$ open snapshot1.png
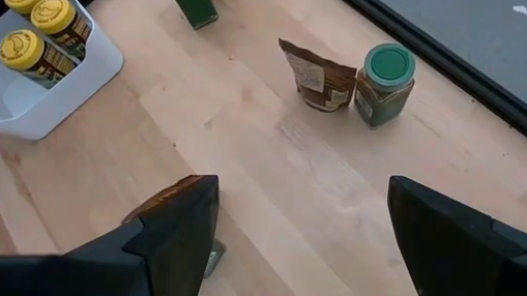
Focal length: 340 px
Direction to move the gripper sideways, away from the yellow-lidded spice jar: right.
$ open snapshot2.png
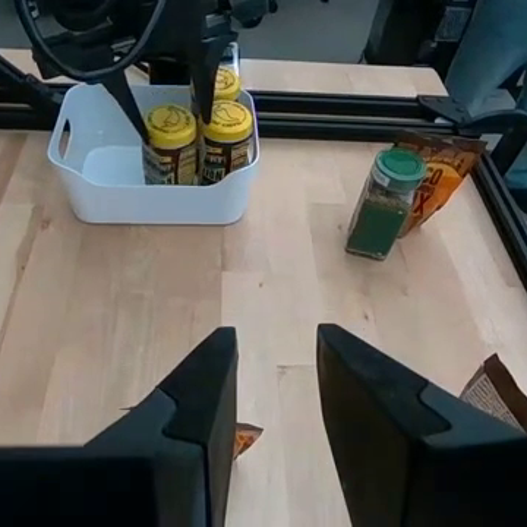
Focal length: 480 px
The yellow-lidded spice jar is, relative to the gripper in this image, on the left.
